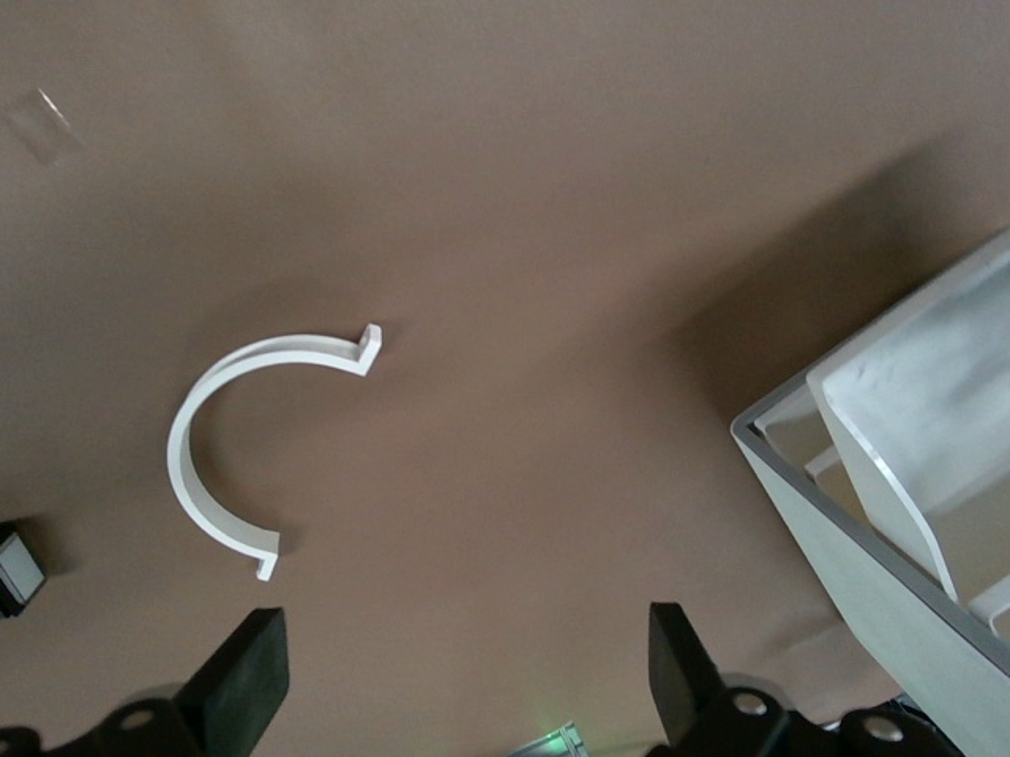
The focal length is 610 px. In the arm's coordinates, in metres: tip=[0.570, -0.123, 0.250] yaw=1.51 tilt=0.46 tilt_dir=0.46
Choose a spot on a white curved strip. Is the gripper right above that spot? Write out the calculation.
White curved strip: at (243, 536)
Going straight down, the gripper lands at: (393, 302)
Offset right in the picture ≈ -0.118 m
Offset up in the picture ≈ -0.148 m
Picture right, in the arm's axes = (cos(yaw), sin(yaw)) = (cos(1.51), sin(1.51)) = (0.061, 0.998)
Picture up, in the arm's axes = (-sin(yaw), cos(yaw)) = (-0.998, 0.061)
Move = offset right × picture right + offset up × picture up = -0.118 × (0.061, 0.998) + (-0.148) × (-0.998, 0.061) = (0.141, -0.127) m
Target = tip + move = (0.570, -0.123) + (0.141, -0.127) = (0.711, -0.250) m
Distance to move = √(0.141² + (-0.127)²) = 0.190 m
Lined up (within 0.02 m)? 0.190 ≥ 0.02, so no
